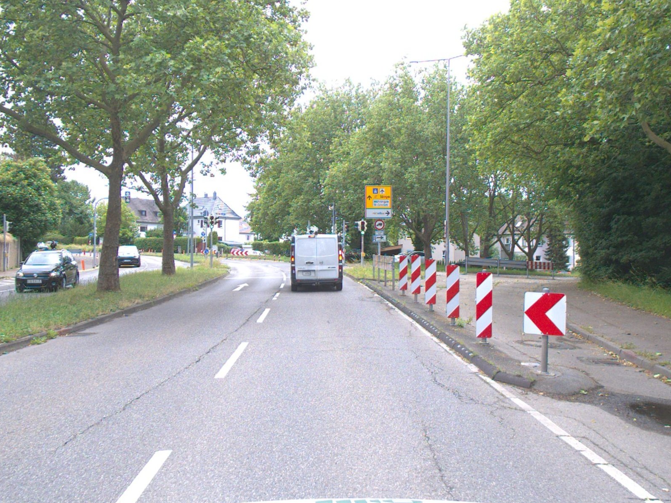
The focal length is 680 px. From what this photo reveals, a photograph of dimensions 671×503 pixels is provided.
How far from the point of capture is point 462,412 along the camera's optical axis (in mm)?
6561

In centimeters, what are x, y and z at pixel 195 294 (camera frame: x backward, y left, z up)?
(-2414, 496, -144)

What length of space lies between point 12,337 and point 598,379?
8790mm

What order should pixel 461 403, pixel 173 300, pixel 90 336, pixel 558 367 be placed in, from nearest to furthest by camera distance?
pixel 461 403 → pixel 558 367 → pixel 90 336 → pixel 173 300

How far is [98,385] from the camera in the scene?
7.73 m

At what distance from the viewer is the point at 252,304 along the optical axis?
62.3 ft

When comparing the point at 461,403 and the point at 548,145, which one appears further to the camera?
the point at 548,145

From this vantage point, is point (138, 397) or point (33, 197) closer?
point (138, 397)

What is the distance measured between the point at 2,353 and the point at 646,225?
64.5 feet

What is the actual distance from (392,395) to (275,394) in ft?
4.11

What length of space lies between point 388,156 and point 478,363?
145ft

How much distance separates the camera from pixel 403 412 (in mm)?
6541

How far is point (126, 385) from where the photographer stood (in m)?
7.85

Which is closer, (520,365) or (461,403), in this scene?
(461,403)

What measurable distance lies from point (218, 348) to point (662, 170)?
58.3 ft

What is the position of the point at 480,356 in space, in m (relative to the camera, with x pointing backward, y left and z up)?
(-9.45, -2.01, -1.39)

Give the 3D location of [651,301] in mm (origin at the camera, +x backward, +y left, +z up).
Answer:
(-16110, -7466, -1126)

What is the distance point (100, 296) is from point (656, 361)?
14.4 metres

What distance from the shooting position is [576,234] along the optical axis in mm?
26576

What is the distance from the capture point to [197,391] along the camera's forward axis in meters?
7.51

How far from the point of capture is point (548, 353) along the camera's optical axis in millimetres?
10678

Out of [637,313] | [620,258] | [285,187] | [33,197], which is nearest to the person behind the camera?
[637,313]

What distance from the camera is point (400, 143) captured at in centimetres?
5393
